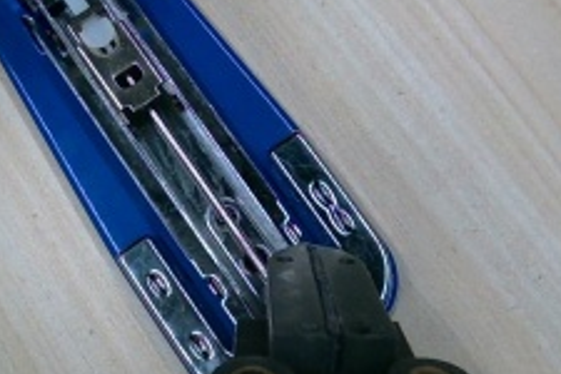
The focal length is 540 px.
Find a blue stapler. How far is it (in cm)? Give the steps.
Pixel: (208, 188)
Edge pixels: (81, 201), (258, 85)
Size in pixels = sqrt((258 - 81)^2 + (201 - 85)^2) = 212 px
True size: about 5.3 cm
Depth = focal length * true size / size in pixels = 540 * 5.3 / 212 = 13.5 cm
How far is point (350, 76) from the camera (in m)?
0.148
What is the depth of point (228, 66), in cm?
14.1
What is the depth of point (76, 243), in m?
0.145
